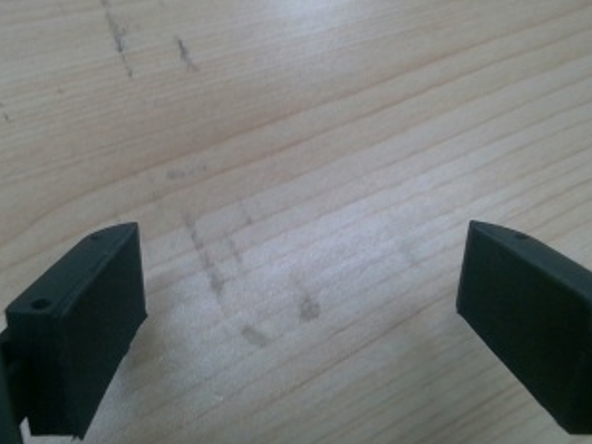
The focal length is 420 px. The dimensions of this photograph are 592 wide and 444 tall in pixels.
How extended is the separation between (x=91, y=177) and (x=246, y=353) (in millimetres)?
72

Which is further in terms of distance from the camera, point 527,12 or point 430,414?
point 527,12

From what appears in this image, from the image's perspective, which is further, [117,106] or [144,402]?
[117,106]

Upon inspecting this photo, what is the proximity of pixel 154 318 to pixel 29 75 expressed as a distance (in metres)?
0.100

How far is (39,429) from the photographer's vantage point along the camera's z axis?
6.5cm

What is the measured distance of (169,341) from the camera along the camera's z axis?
109mm

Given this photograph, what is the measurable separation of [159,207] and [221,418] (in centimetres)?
6.2

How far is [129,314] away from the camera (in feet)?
0.273

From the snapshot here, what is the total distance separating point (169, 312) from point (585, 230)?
0.427 ft

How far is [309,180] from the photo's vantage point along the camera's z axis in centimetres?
13.4

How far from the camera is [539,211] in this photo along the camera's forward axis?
0.139 meters

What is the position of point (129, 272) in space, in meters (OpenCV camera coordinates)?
(-0.034, 0.010, 0.082)

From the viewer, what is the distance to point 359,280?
12.2 cm

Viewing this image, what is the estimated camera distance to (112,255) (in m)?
0.076

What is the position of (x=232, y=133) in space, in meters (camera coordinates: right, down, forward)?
(-0.021, -0.030, 0.138)

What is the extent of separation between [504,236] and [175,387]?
0.085 meters

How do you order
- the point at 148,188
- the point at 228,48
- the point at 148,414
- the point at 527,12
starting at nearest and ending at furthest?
1. the point at 148,414
2. the point at 148,188
3. the point at 228,48
4. the point at 527,12

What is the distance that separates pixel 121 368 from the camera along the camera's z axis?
0.105 m

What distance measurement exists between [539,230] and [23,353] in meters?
0.141

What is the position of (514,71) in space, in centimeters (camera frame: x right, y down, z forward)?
(8.3, -5.7, 16.6)

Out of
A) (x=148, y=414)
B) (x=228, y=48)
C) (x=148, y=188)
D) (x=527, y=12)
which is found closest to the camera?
(x=148, y=414)

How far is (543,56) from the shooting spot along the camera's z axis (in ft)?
0.562
